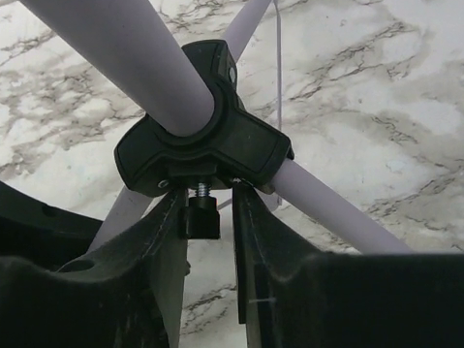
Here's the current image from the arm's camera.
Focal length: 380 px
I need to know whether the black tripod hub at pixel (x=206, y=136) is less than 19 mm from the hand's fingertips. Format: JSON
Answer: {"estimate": false}
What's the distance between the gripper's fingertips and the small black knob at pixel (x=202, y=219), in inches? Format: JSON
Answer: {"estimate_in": 0.7}
